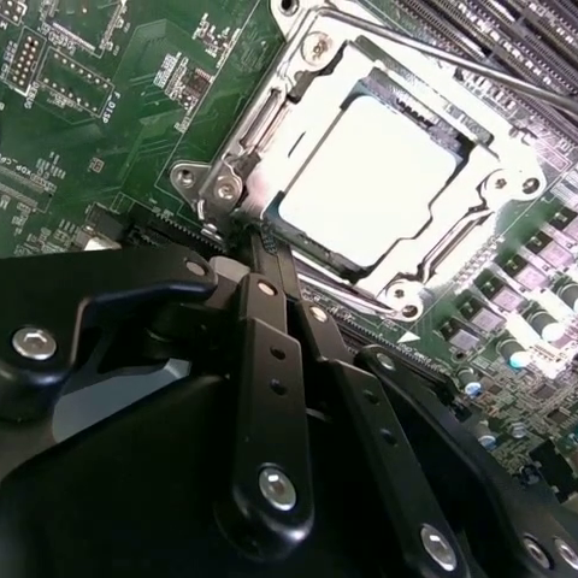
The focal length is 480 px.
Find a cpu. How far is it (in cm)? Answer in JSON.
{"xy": [371, 170], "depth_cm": 14.0}
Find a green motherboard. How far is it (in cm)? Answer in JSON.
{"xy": [60, 119], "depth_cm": 14.3}
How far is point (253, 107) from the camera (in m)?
0.14
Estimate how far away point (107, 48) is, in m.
0.13
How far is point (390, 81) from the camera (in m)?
0.13
